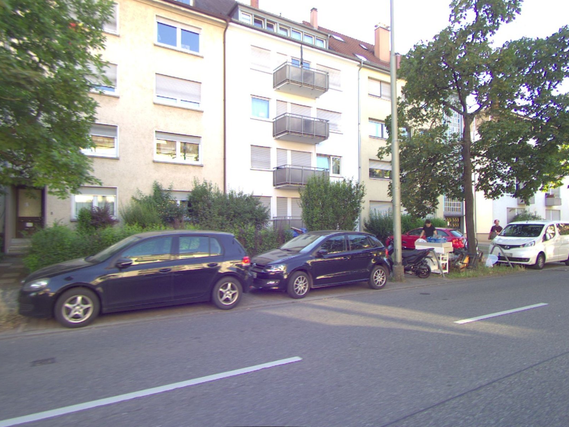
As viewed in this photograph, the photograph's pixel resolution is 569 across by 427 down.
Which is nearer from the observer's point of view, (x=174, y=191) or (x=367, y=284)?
(x=367, y=284)

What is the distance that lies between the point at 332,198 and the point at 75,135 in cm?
871

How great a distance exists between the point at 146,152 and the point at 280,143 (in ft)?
25.4

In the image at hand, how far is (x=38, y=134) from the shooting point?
25.9ft

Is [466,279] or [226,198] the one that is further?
[226,198]

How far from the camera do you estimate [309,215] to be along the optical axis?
1308 centimetres

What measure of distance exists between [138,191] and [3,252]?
5.62 metres

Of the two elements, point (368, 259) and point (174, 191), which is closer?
point (368, 259)

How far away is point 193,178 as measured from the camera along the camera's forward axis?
1543 cm

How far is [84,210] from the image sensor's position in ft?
44.5

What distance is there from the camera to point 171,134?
56.8 ft

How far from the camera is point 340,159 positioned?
76.4ft

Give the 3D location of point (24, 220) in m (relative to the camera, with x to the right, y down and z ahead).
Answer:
(-11.15, 0.27, 14.51)

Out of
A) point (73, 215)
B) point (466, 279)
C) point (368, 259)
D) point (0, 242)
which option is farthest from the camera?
point (73, 215)

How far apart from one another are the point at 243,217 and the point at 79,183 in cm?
727

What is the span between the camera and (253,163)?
65.1 feet

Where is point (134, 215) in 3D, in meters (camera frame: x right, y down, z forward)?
(-6.32, 0.09, 14.42)

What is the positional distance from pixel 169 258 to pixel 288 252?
9.59ft

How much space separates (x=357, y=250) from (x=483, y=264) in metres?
6.41

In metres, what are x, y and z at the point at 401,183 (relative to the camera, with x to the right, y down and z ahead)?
(4.31, -1.07, 13.15)

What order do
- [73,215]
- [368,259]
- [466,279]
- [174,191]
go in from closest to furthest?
[368,259], [466,279], [73,215], [174,191]

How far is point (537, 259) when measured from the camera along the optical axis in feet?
45.4

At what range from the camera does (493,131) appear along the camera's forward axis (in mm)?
10954
